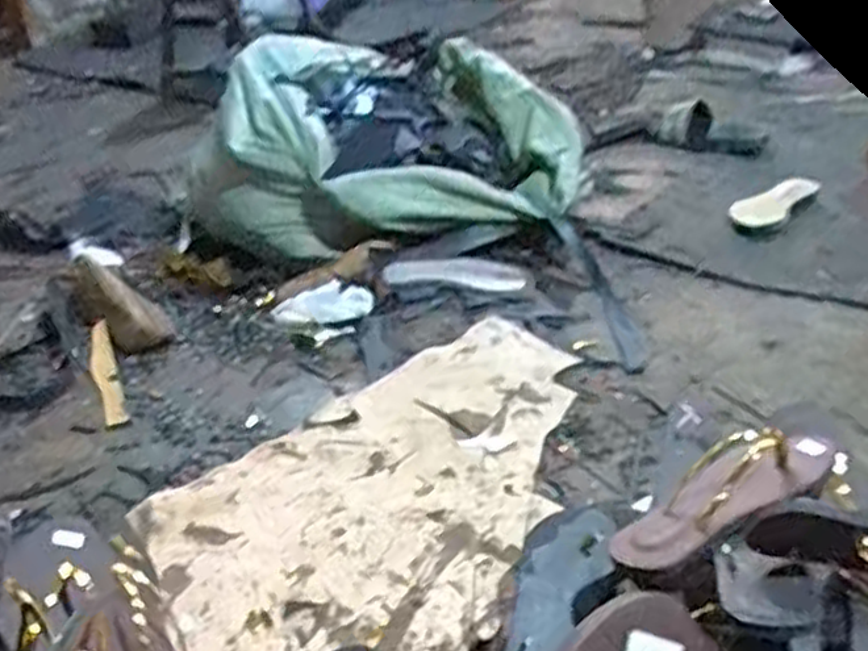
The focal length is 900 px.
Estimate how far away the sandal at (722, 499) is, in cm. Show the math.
Edge pixels: (615, 561), (827, 438)
Real span ≈ 21.4 cm
Span in the image = √((827 - 615)² + (561 - 438)²) = 245 px
Depth = focal length · real span / span in the image = 900 · 21.4 / 245 = 78.6 cm
